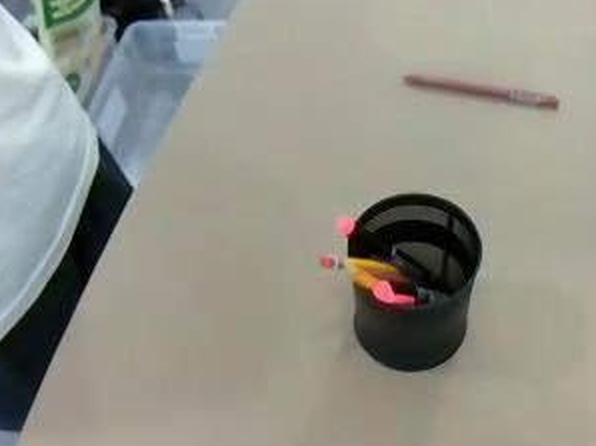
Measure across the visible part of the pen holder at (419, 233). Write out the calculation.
Physical span: about 12.3 cm
Edges: (415, 195), (415, 371)
Span in the image = 371 - 195 = 176 px
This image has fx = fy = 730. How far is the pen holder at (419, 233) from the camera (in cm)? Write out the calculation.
Distance from the camera = focal length * physical span / span in the image = 730 * 12.3 / 176 = 51.0 cm
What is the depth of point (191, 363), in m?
0.514
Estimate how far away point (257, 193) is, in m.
0.582
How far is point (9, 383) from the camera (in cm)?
72.5
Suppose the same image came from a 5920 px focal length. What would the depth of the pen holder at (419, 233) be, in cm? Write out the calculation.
Distance from the camera = focal length * physical span / span in the image = 5920 * 12.3 / 176 = 413.7 cm
